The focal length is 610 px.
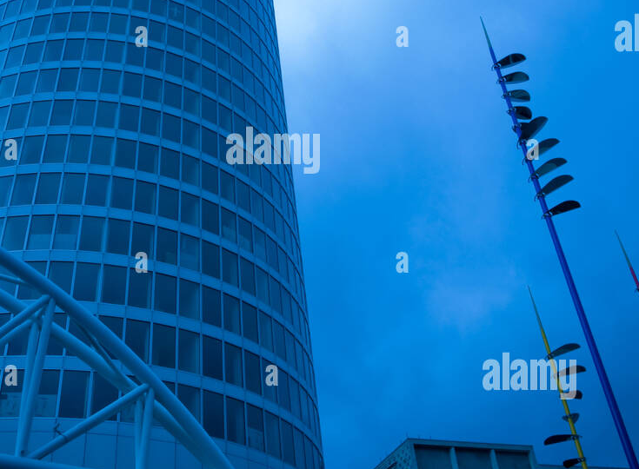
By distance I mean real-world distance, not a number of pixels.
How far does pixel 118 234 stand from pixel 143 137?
7.69 metres

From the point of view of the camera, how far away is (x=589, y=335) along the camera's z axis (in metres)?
18.5

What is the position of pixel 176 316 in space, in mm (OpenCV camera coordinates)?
(-8376, 4748, 35201)

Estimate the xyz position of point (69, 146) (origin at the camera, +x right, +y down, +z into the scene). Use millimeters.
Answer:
(-16141, -5692, 37690)

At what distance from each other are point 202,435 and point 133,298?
16843 mm

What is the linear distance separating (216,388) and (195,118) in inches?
765

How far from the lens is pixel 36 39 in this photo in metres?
42.2

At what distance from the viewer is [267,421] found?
36.7m

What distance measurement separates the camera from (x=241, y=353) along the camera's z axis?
122 feet

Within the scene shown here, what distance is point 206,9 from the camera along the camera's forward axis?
49520mm

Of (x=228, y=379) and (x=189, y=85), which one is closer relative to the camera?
(x=228, y=379)

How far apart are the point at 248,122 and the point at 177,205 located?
1193cm

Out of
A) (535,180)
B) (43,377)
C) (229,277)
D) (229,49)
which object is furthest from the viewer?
(229,49)

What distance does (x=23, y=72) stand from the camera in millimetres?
40540

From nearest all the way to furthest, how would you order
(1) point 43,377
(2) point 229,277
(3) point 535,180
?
(3) point 535,180 → (1) point 43,377 → (2) point 229,277

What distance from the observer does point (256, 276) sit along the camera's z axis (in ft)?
136

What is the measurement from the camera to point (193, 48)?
1823 inches

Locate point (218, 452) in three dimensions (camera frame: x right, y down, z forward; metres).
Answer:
(-3.24, 6.83, 19.48)

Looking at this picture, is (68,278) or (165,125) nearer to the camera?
(68,278)

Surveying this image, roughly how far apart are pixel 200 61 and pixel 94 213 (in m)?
16.7

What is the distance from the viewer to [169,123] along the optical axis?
41.5 m

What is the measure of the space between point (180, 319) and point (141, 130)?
13.5 meters
